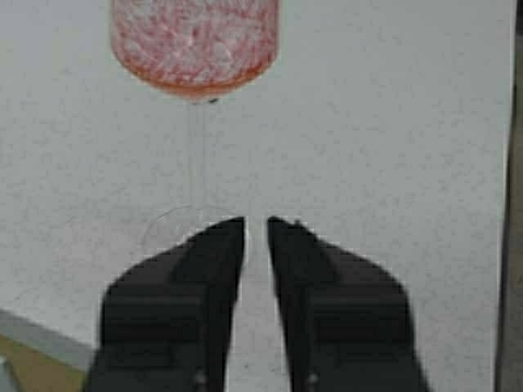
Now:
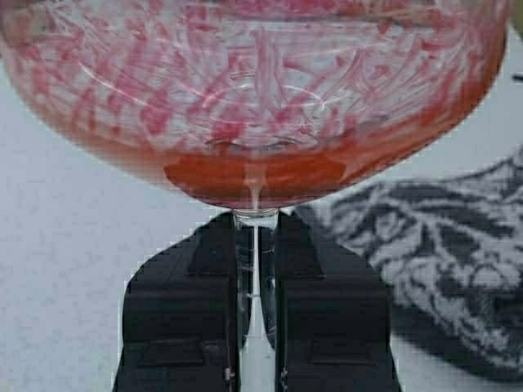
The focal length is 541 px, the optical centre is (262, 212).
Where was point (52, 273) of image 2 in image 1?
[135, 93]
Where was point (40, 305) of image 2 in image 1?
[129, 107]
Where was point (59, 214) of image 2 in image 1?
hidden
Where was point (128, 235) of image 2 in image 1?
hidden
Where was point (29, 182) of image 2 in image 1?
hidden
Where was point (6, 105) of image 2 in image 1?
out of view
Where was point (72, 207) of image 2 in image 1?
hidden
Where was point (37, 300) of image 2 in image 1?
[128, 105]
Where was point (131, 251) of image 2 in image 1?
hidden
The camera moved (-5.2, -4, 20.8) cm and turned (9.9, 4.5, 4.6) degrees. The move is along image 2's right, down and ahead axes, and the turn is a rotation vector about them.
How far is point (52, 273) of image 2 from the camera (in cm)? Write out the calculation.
In image 1: (135, 93)
Lens distortion: small
With the camera's turn undone = (135, 93) rotated by (-9.9, -4.5, -4.6) degrees = (87, 199)
Parallax in y = 199 − 273 = -74 px
Pixels from centre = 199 − 212 = -13 px
Depth = (focal length × move down − pixels from centre × move ahead) / parallax = (541 × (-4) − (-13) × 20.8) / (-74) = (-2164 − (-270.4)) / (-74) = -1893.6 / (-74) = 25.6 cm
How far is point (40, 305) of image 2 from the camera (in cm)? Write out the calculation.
In image 1: (129, 107)
Lens distortion: small
With the camera's turn undone = (129, 107) rotated by (-9.9, -4.5, -4.6) degrees = (81, 213)
Parallax in y = 213 − 305 = -92 px
Pixels from centre = 213 − 212 = 1 px
Depth = (focal length × move down − pixels from centre × move ahead) / parallax = (541 × (-4) − 1 × 20.8) / (-92) = (-2164 − 20.8) / (-92) = -2184.8 / (-92) = 23.7 cm
